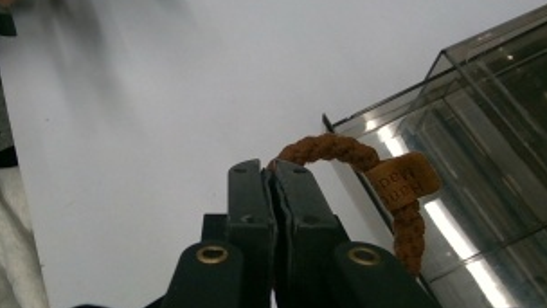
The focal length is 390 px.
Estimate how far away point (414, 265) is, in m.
0.092
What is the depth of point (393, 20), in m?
0.302
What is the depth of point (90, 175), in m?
0.294
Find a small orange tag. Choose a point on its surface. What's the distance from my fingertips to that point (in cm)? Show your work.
Where the fingertips would meet: at (256, 192), depth ≈ 11.2 cm
Small orange tag: at (402, 177), depth ≈ 9.4 cm
Ahead = object depth - fingertip depth = 9.4 - 11.2 = -1.8 cm
Right of the fingertips ≈ 3.4 cm
Down from the fingertips ≈ -0.5 cm
Distance = √(ahead² + right² + down²) = √((-1.8)² + 3.4² + (-0.5)²) = 3.9 cm
